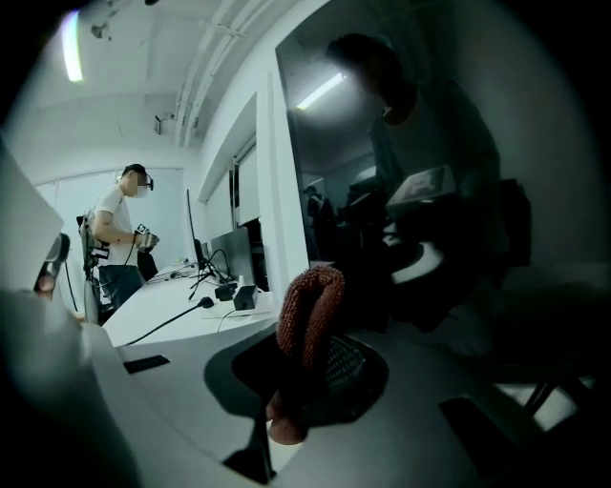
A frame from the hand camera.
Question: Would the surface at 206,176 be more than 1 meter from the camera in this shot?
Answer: yes

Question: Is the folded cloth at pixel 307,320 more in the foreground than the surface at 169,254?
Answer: yes

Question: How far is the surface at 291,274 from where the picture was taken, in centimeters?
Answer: 51.0 centimeters

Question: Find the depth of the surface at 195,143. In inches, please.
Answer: 78.0 inches

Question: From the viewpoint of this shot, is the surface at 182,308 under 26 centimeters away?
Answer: no

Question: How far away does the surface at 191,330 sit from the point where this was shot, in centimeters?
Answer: 28.2 centimeters

